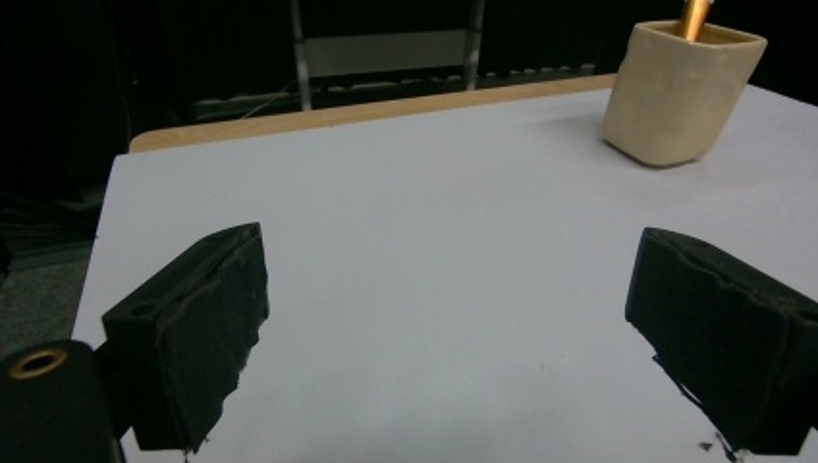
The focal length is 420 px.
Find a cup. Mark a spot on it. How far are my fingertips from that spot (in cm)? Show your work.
Where the fingertips would meet: pixel (446, 256), depth ~ 11.2 cm
Cup: pixel (681, 91), depth ~ 34.0 cm
Ahead = object depth - fingertip depth = 34.0 - 11.2 = 22.8 cm
Right of the fingertips ~ 21.5 cm
Down from the fingertips ~ -12.1 cm
Distance = sqrt(ahead**2 + right**2 + down**2) = sqrt(22.8**2 + 21.5**2 + (-12.1)**2) = 33.6 cm
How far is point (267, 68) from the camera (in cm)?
204.3
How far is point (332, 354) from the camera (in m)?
0.214
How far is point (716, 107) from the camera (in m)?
0.355
